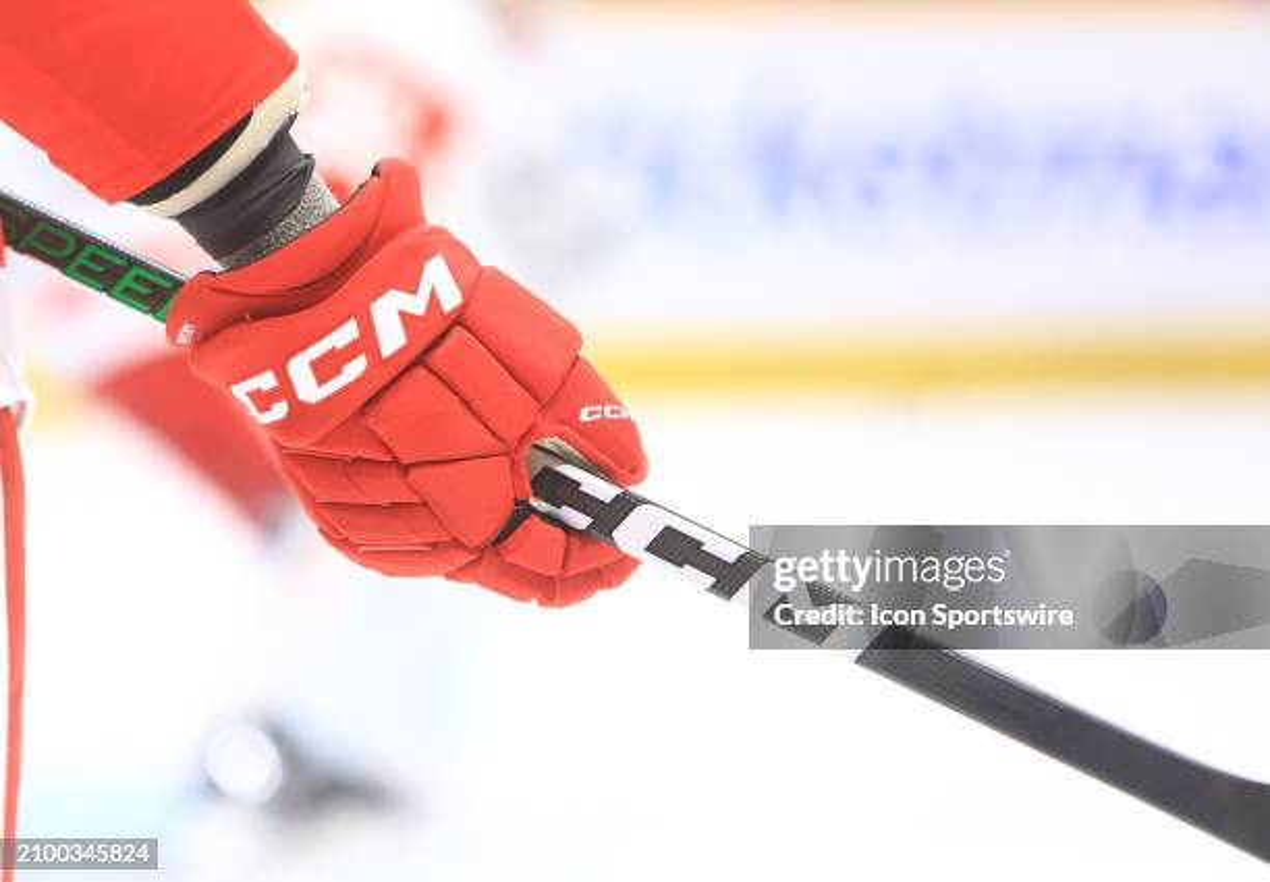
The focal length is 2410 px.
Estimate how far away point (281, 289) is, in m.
1.223
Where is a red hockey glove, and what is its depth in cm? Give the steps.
Location: (413, 397)
Edges: (260, 260), (621, 580)
Apparent size = √((621 - 260)² + (580 - 260)²) = 482 px
Physical size ≈ 25.0 cm
Distance from the camera = focal length × physical size / apparent size = 2410 × 25.0 / 482 = 125.0 cm
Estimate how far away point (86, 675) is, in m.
1.620
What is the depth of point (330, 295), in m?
1.230
